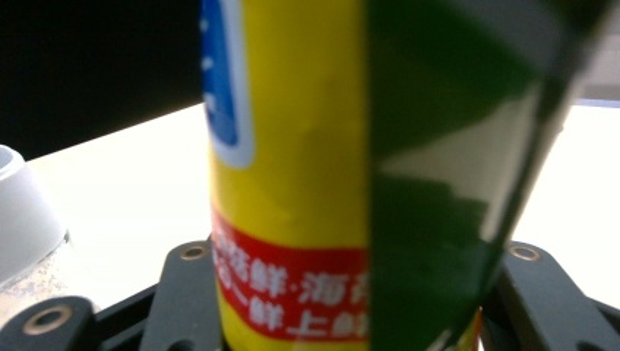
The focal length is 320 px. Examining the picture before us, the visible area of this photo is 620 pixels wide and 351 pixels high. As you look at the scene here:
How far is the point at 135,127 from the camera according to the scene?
1.587ft

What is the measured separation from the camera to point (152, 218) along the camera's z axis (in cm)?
26.0

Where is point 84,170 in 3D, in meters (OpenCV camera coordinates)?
(-0.262, -0.006, 0.366)

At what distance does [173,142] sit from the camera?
0.41 m

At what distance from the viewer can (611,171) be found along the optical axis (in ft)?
0.80

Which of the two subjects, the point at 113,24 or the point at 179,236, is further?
the point at 113,24

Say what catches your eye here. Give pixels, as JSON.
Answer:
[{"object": "pouch", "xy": [293, 168]}]

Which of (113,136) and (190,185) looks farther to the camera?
(113,136)

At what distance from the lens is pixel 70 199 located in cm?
30.8

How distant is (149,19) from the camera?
0.61 metres

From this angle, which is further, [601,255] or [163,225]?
[163,225]

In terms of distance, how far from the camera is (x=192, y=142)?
404 millimetres

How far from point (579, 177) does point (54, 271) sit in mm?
387

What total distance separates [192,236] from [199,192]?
2.55 inches

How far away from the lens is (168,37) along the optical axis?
0.64 metres

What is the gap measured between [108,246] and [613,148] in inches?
16.65

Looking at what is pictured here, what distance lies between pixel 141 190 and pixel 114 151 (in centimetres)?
14.1

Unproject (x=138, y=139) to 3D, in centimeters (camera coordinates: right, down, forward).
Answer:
(-23.7, -4.9, 43.7)
